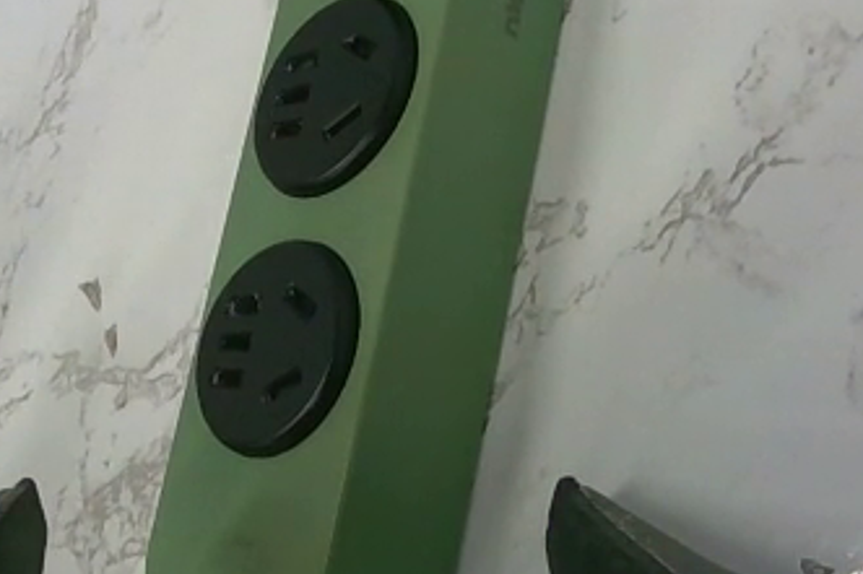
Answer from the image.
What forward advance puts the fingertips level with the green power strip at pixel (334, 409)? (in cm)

1.6 cm in the pointing direction.

